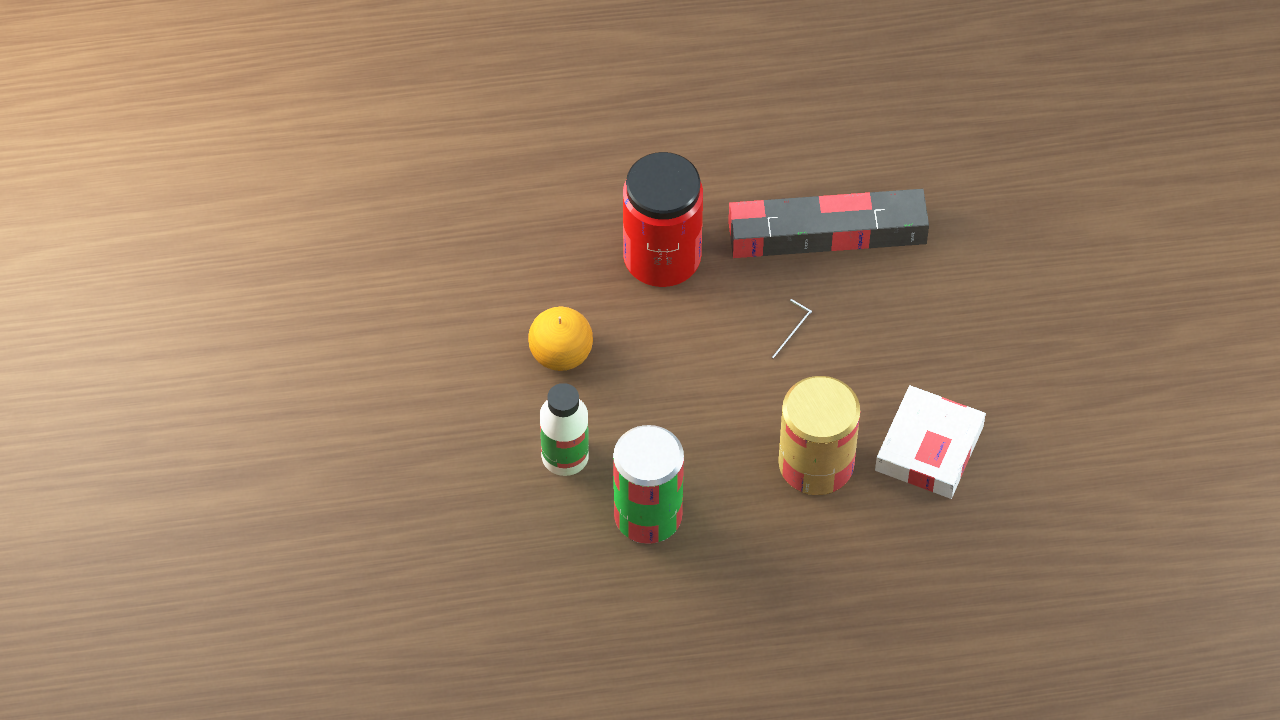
Say the depth of the jar near (662, 219).
Answer:
3.36m
Depth of the bottle near (564, 431) from the viewer?
Answer:
3.28m
If I'm looking through this camera, how far away is the can near (648, 484)?
Answer:
3.21m
What is the depth value of the spot at (650, 265)?
Answer:
3.43m
What's the depth to the box near (930, 442)?
Answer:
3.34m
